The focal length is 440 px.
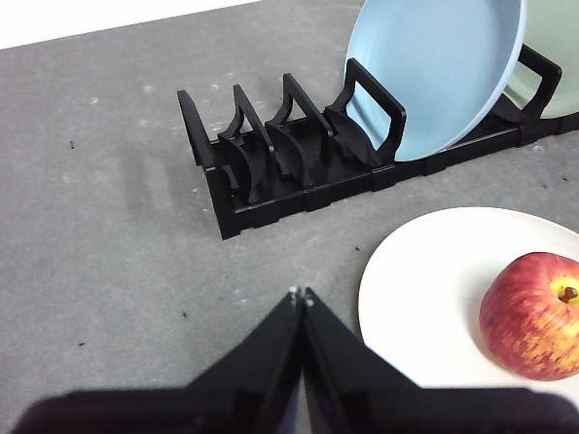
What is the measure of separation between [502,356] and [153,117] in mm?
427

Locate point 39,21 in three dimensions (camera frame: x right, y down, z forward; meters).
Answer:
(-0.356, -0.279, 0.640)

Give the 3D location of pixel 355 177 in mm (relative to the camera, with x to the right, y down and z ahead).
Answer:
(60, -36, 400)

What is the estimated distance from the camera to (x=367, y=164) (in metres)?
0.41

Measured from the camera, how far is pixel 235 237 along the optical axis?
0.38 meters

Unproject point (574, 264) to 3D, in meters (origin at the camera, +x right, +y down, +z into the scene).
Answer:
(0.175, 0.029, 0.268)

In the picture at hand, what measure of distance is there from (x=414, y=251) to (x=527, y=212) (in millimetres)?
123

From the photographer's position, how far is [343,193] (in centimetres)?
40.5

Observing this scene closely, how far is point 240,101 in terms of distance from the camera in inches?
15.87

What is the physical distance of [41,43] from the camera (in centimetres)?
65.3

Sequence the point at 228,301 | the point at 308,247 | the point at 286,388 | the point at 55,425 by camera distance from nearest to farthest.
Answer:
the point at 55,425 < the point at 286,388 < the point at 228,301 < the point at 308,247

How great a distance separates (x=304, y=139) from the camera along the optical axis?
1.457 ft

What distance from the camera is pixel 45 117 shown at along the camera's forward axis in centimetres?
52.2

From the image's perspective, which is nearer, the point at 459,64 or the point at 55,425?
the point at 55,425

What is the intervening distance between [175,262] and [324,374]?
301 millimetres

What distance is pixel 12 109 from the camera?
0.54 m

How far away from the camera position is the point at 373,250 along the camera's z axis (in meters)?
0.37

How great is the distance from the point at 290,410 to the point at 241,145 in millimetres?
358

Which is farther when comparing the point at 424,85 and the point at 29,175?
the point at 29,175

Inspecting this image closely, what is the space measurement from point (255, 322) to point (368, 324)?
3.29 inches

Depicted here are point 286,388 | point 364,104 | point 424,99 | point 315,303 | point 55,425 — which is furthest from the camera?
point 364,104

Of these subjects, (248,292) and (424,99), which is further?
(424,99)

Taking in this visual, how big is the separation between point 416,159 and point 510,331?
173 mm
